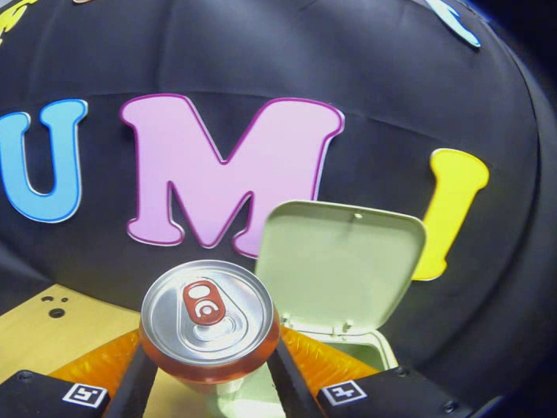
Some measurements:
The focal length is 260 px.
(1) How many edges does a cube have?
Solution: Twelve
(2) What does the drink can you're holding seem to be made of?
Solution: Metal, probably aluminium
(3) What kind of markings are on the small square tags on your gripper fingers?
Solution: Black-and-white marker patterns
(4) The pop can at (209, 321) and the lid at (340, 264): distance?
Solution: About 21.3 centimetres apart.
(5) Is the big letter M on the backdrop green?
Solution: No, it's pink
